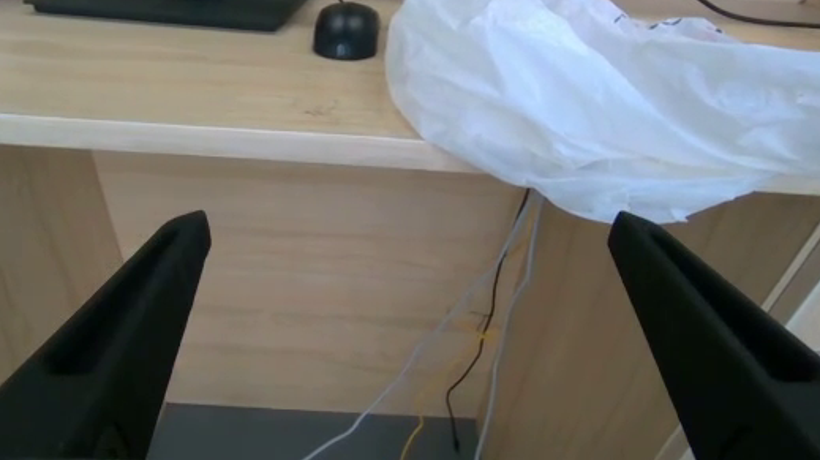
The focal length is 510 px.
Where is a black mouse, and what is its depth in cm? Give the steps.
Location: (346, 35)
Endpoints: (315, 27), (378, 34)
Span in the image = sqrt((378 - 315)^2 + (34 - 27)^2) = 63 px
Actual span: about 5.0 cm
Distance from the camera = focal length * actual span / span in the image = 510 * 5.0 / 63 = 40.5 cm
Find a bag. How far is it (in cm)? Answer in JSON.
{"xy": [626, 114], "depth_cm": 22.4}
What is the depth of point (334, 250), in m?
0.90
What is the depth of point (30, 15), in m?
0.46
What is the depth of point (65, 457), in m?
0.06
